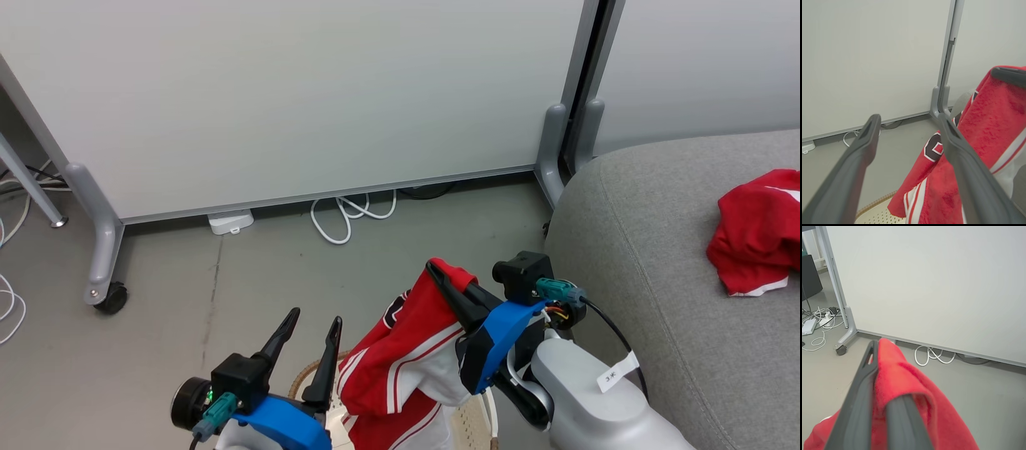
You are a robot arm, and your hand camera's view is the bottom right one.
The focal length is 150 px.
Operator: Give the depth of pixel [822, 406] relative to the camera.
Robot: The camera is 58.9 centimetres from pixel [822, 406].
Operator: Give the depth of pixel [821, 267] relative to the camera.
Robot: The camera is 241.6 centimetres from pixel [821, 267].
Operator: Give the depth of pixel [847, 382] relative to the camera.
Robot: The camera is 68.7 centimetres from pixel [847, 382].
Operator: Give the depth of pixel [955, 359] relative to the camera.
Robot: The camera is 83.2 centimetres from pixel [955, 359].
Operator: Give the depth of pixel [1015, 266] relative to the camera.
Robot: The camera is 52.2 centimetres from pixel [1015, 266].
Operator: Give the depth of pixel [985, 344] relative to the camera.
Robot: The camera is 71.1 centimetres from pixel [985, 344].
